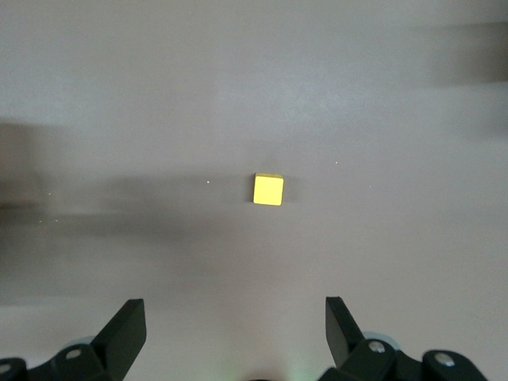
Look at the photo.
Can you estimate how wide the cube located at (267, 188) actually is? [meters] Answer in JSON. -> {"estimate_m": 0.052}
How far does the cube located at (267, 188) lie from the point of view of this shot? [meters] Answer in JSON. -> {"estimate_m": 0.543}
